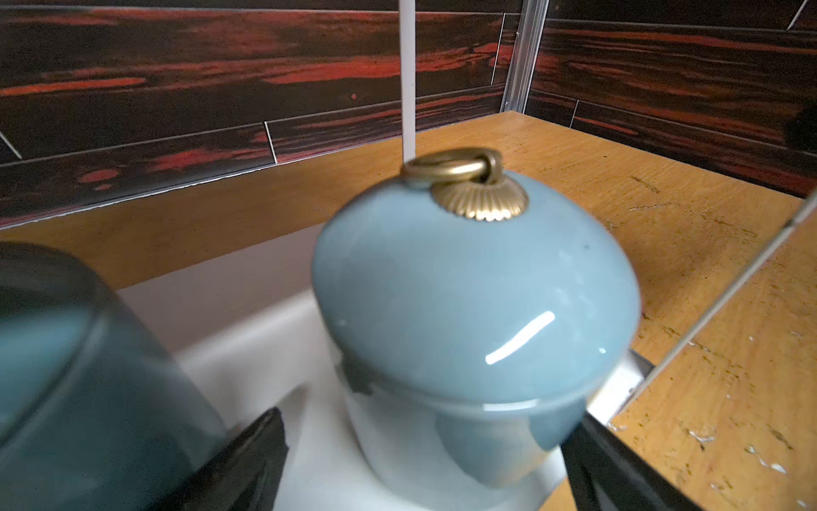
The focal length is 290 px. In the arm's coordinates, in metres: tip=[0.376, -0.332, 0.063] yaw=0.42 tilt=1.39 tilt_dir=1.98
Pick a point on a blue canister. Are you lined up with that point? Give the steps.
Blue canister: pixel (475, 284)
Going straight down, the gripper lands at: (418, 420)
Gap right in the image ≈ 0.008 m
Gap up in the image ≈ -0.007 m, ignoring height (the point only appears above the landing spot because of the viewpoint)
Image right, in the arm's axes = (cos(yaw), sin(yaw)) = (cos(0.42), sin(0.42)) = (0.913, 0.408)
Image up, in the arm's axes = (-sin(yaw), cos(yaw)) = (-0.408, 0.913)
Move = gap right × image right + gap up × image up = 0.008 × (0.913, 0.408) + (-0.007) × (-0.408, 0.913) = (0.010, -0.003) m
Target = tip + move = (0.376, -0.332) + (0.010, -0.003) = (0.386, -0.335) m
Distance to move = √(0.010² + (-0.003)²) = 0.010 m
Lined up (within 0.02 m)? 0.010 < 0.02, so yes
